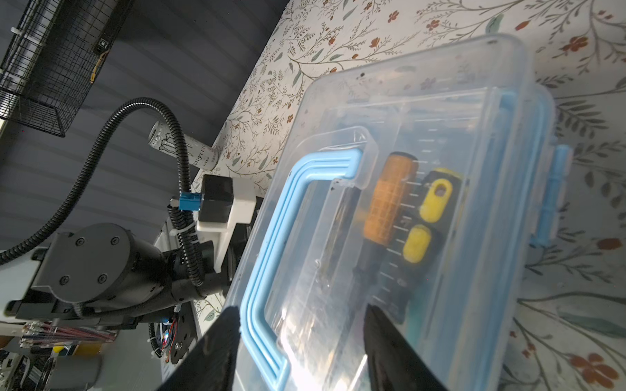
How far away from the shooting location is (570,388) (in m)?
0.14

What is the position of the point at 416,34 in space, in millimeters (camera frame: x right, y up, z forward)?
(130, 192, 293)

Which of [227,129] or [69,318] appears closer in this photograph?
[69,318]

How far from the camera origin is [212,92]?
624 mm

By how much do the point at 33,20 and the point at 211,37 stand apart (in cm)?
31.6

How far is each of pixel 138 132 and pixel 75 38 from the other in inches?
7.88

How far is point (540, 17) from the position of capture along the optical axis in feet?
0.69

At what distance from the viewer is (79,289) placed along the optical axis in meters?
0.17

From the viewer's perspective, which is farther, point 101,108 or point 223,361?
point 101,108

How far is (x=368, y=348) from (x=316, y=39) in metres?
0.50

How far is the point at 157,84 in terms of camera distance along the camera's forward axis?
54.5cm

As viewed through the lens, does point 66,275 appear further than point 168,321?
No

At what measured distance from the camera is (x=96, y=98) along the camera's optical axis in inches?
19.44

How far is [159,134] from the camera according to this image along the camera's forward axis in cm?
47.8

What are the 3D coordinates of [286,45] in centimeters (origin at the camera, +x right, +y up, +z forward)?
(-6.4, 32.9, 53.0)

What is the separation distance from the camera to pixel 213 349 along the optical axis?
0.07 m

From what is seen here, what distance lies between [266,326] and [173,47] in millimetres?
637

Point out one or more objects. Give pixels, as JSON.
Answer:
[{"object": "orange grip", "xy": [388, 199]}]
